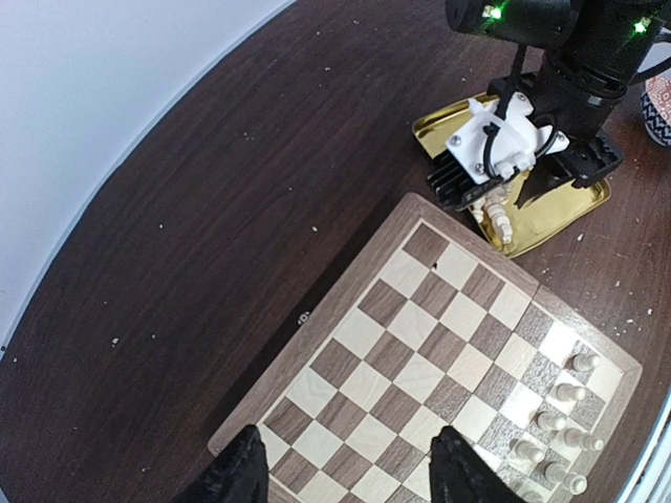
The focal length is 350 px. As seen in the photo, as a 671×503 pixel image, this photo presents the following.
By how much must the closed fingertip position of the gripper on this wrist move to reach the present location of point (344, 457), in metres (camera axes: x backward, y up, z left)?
(-0.156, -0.101, 0.002)

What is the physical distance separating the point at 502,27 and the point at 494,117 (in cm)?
6.8

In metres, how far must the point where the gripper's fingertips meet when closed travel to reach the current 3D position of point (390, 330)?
0.185

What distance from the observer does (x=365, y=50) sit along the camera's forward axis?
1.350 ft

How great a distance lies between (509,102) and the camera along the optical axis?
198 mm

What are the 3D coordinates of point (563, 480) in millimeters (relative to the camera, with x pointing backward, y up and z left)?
(-199, -167, -167)

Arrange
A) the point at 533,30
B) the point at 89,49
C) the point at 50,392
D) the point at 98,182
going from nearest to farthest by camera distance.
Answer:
the point at 533,30 → the point at 89,49 → the point at 50,392 → the point at 98,182

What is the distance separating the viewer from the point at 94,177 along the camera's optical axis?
0.399 meters

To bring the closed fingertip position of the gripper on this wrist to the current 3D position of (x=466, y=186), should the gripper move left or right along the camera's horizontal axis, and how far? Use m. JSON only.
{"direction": "right", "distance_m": 0.073}

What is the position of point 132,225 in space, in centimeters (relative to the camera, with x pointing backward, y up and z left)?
(-36.6, 4.3, 25.2)

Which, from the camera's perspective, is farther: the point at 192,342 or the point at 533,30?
the point at 192,342

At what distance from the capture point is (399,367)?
0.266 metres

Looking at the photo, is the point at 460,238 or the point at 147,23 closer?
the point at 460,238

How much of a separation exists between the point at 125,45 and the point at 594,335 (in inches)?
23.83

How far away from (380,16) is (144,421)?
1.979 feet

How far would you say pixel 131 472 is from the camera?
280 millimetres

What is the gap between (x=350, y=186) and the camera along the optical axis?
350 millimetres

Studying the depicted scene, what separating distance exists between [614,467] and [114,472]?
51.6 centimetres

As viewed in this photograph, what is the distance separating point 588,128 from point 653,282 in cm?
23.3

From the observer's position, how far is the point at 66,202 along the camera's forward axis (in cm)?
37.6

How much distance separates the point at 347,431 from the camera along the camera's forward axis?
25.5cm

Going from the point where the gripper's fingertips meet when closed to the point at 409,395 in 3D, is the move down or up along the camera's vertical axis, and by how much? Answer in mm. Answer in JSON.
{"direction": "down", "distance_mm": 51}

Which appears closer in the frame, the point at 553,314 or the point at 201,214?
the point at 553,314

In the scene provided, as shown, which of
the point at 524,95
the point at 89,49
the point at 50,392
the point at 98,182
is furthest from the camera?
the point at 98,182

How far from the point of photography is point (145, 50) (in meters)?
0.355

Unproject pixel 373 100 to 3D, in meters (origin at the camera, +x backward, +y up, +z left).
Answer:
(-0.382, 0.188, -0.033)

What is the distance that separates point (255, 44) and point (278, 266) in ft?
1.139
